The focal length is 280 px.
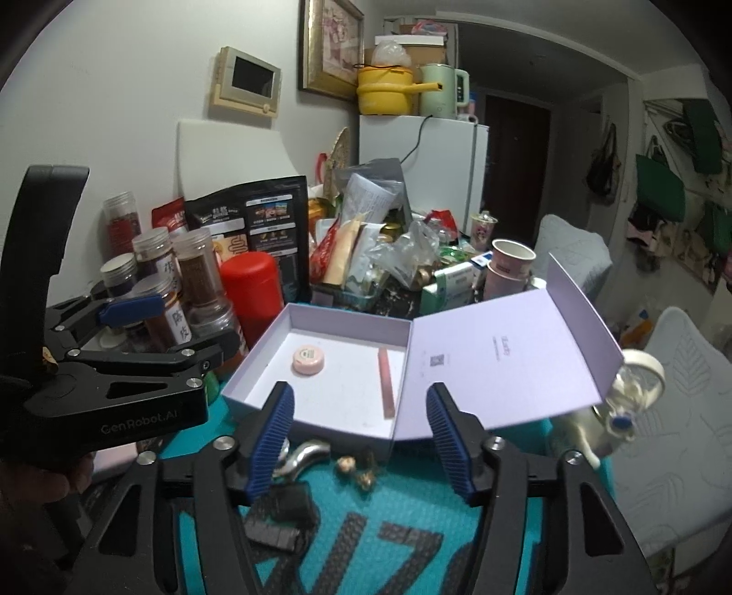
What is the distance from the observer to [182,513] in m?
0.22

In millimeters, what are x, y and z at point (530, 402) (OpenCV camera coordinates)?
(169, 90, 234)

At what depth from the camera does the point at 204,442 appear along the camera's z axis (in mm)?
315

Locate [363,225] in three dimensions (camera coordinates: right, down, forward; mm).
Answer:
(6, -188, 591)

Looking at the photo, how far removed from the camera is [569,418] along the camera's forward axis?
0.808 feet

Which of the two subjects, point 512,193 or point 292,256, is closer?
point 292,256

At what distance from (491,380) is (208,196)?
535mm

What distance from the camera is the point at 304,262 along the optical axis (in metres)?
0.55

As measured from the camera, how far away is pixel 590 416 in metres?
0.22

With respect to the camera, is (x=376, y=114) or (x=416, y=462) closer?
(x=416, y=462)

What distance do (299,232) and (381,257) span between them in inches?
6.52

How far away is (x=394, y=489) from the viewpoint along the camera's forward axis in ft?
0.91

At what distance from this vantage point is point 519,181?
9.917 feet

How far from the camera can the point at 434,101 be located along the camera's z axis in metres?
0.84

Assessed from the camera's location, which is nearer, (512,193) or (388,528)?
(388,528)

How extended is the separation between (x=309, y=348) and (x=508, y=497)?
0.41 m

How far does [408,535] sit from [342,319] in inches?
13.87

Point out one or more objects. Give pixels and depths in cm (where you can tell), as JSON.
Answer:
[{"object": "clip", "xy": [304, 456], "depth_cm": 28.5}, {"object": "white fridge", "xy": [421, 174], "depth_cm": 99.5}, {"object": "white ceramic pot", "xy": [604, 426]}]
